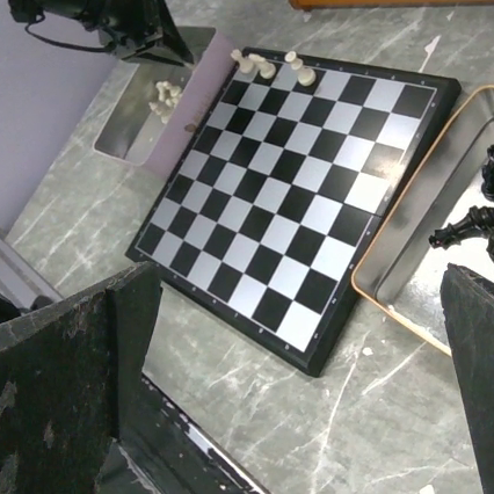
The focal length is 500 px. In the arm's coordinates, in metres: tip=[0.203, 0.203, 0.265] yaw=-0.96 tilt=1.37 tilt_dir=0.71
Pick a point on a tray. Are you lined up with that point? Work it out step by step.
Tray: at (400, 270)
Spot straight below the gripper: (481, 390)
Gap right in the picture: about -0.051 m
Gap up in the picture: about 0.097 m
Picture right, in the arm's axes = (cos(yaw), sin(yaw)) = (cos(-0.96), sin(-0.96)) = (0.574, -0.819)
Picture up, in the arm's axes = (-sin(yaw), cos(yaw)) = (0.819, 0.574)
Move = gap right * picture right + gap up * picture up = -0.051 * (0.574, -0.819) + 0.097 * (0.819, 0.574) = (0.050, 0.097) m
New position = tip + move = (0.203, 0.203) + (0.050, 0.097) = (0.253, 0.300) m
Distance to move = sqrt(0.050^2 + 0.097^2) = 0.109 m
Lined up (within 0.02 m)? 0.109 >= 0.02, so no
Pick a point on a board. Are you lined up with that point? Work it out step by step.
Board: at (280, 191)
Spot straight below the gripper: (481, 390)
Gap right in the picture: about -0.160 m
Gap up in the picture: about 0.191 m
Picture right, in the arm's axes = (cos(yaw), sin(yaw)) = (cos(-0.96), sin(-0.96)) = (0.574, -0.819)
Picture up, in the arm's axes = (-sin(yaw), cos(yaw)) = (0.819, 0.574)
Move = gap right * picture right + gap up * picture up = -0.160 * (0.574, -0.819) + 0.191 * (0.819, 0.574) = (0.065, 0.241) m
New position = tip + move = (0.203, 0.203) + (0.065, 0.241) = (0.268, 0.444) m
Distance to move = sqrt(0.065^2 + 0.241^2) = 0.250 m
Lined up (within 0.02 m)? 0.250 >= 0.02, so no
